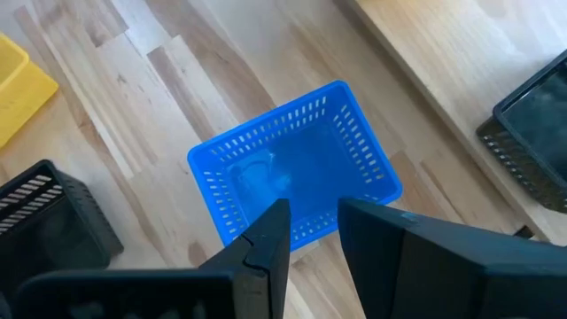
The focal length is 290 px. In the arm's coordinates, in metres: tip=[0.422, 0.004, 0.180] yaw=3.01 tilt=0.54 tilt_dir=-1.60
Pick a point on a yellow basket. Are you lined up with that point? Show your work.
Yellow basket: at (28, 87)
Spot straight below the gripper: (312, 212)
Gap right in the image ≈ -0.280 m
Gap up in the image ≈ 0.122 m
Image right, in the arm's axes = (cos(yaw), sin(yaw)) = (cos(3.01), sin(3.01)) = (-0.991, 0.131)
Image up, in the arm's axes = (-sin(yaw), cos(yaw)) = (-0.131, -0.991)
Move = gap right × image right + gap up × image up = -0.280 × (-0.991, 0.131) + 0.122 × (-0.131, -0.991) = (0.261, -0.158) m
Goal = tip + move = (0.422, 0.004) + (0.261, -0.158) = (0.683, -0.154) m
Length of the move = √(0.261² + (-0.158)²) = 0.305 m
Lined up (within 0.02 m)? 0.305 ≥ 0.02, so no
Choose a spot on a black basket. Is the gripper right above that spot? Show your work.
Black basket: at (526, 164)
Spot straight below the gripper: (312, 212)
Gap right in the image ≈ 0.164 m
Gap up in the image ≈ 0.035 m
Image right, in the arm's axes = (cos(yaw), sin(yaw)) = (cos(3.01), sin(3.01)) = (-0.991, 0.131)
Image up, in the arm's axes = (-sin(yaw), cos(yaw)) = (-0.131, -0.991)
Move = gap right × image right + gap up × image up = 0.164 × (-0.991, 0.131) + 0.035 × (-0.131, -0.991) = (-0.167, -0.013) m
Goal = tip + move = (0.422, 0.004) + (-0.167, -0.013) = (0.255, -0.009) m
Length of the move = √((-0.167)² + (-0.013)²) = 0.168 m
Lined up (within 0.02 m)? 0.168 ≥ 0.02, so no
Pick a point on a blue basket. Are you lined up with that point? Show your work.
Blue basket: at (302, 155)
Spot straight below the gripper: (312, 212)
Gap right in the image ≈ -0.009 m
Gap up in the image ≈ 0.058 m
Image right, in the arm's axes = (cos(yaw), sin(yaw)) = (cos(3.01), sin(3.01)) = (-0.991, 0.131)
Image up, in the arm's axes = (-sin(yaw), cos(yaw)) = (-0.131, -0.991)
Move = gap right × image right + gap up × image up = -0.009 × (-0.991, 0.131) + 0.058 × (-0.131, -0.991) = (0.001, -0.059) m
Goal = tip + move = (0.422, 0.004) + (0.001, -0.059) = (0.423, -0.055) m
Length of the move = √(0.001² + (-0.059)²) = 0.059 m
Lined up (within 0.02 m)? 0.059 ≥ 0.02, so no
